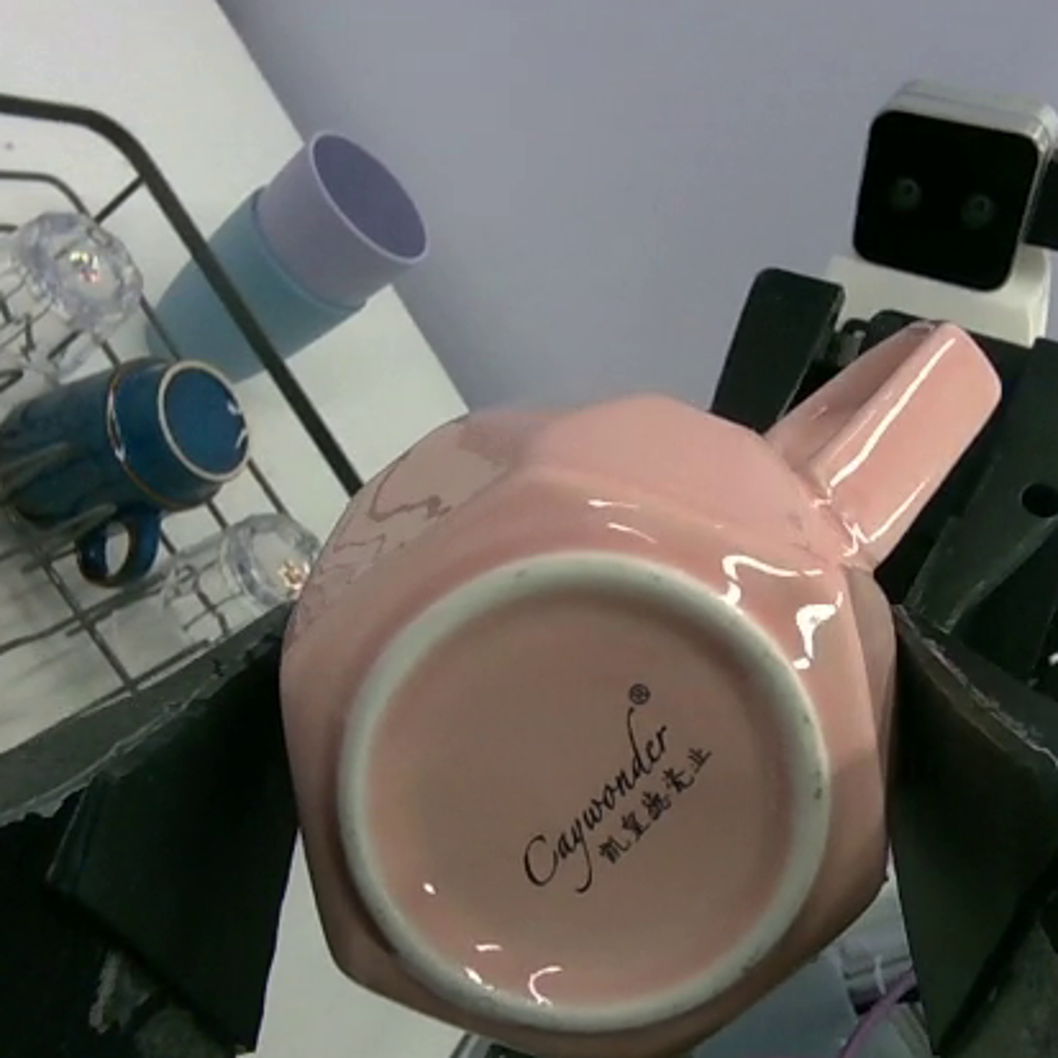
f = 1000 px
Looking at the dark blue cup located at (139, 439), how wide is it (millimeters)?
91

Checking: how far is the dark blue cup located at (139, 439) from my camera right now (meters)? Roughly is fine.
0.38

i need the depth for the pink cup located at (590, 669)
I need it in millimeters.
110

